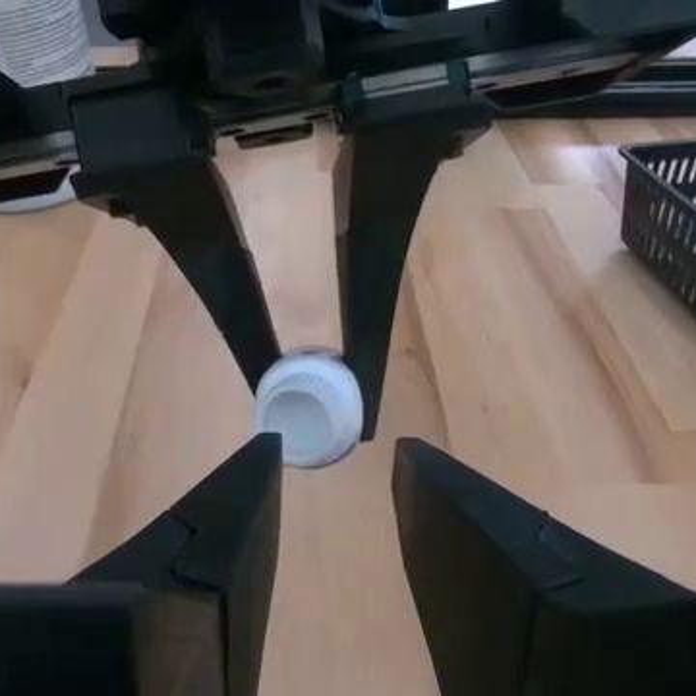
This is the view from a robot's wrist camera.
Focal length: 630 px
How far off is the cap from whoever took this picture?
I'd estimate 128 mm.
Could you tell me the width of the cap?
The cap: about 21 mm.
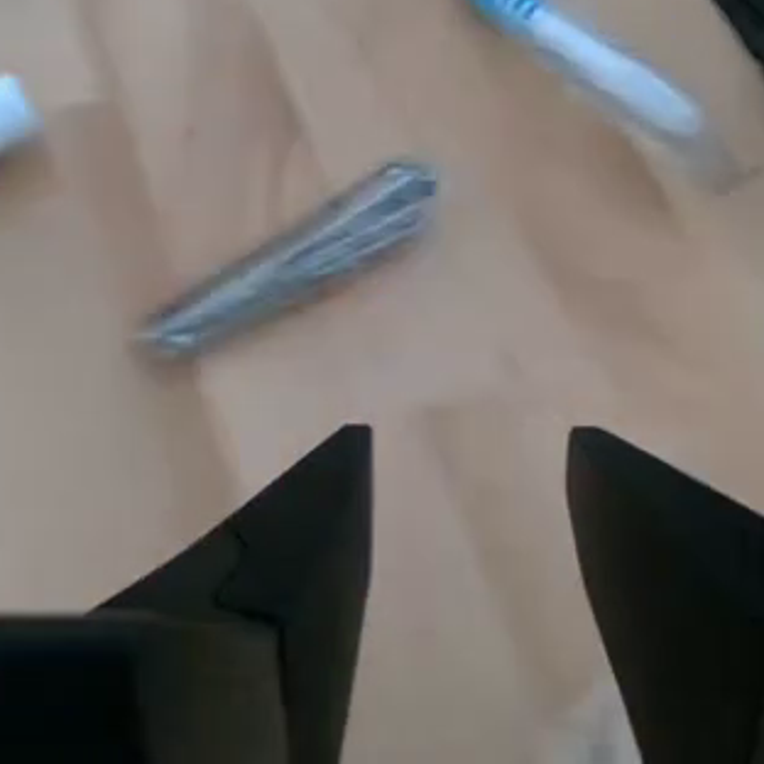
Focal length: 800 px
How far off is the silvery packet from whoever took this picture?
I'd estimate 197 mm.
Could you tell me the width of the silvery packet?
The silvery packet: about 18 mm.
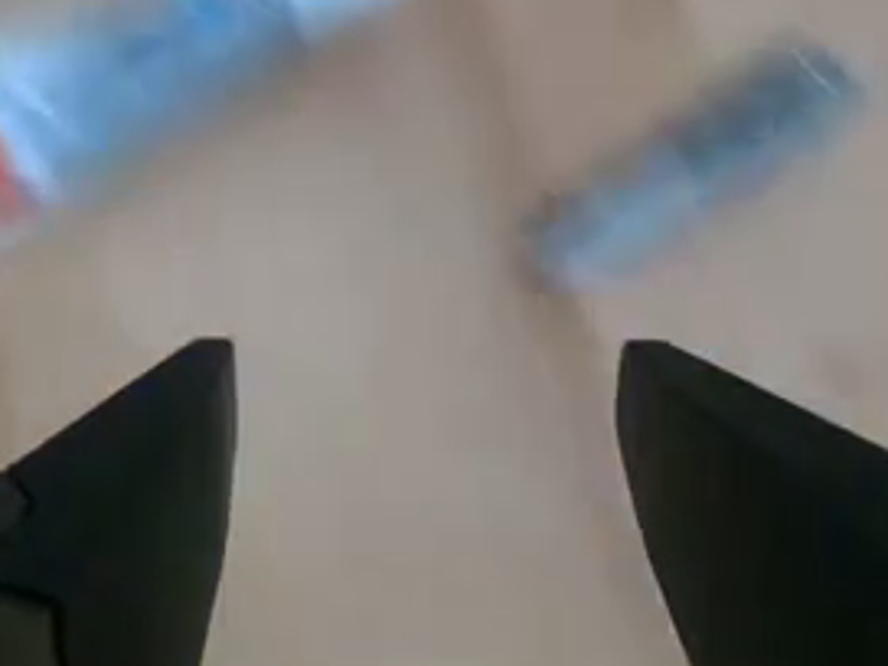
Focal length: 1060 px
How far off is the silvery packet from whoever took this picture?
I'd estimate 229 mm.
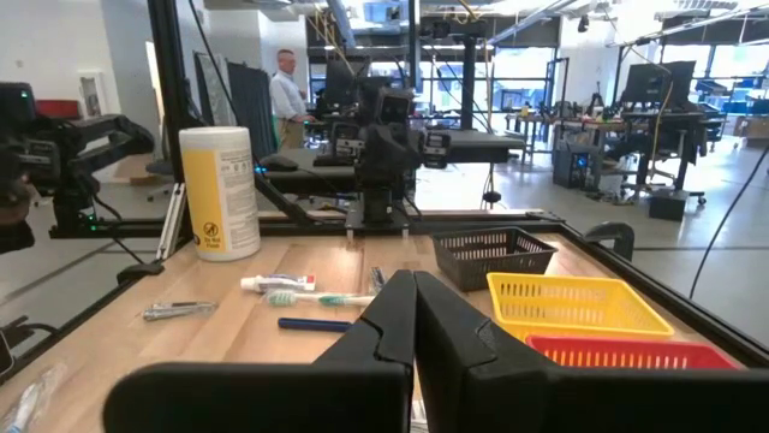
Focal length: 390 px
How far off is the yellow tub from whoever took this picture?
I'd estimate 606 mm.
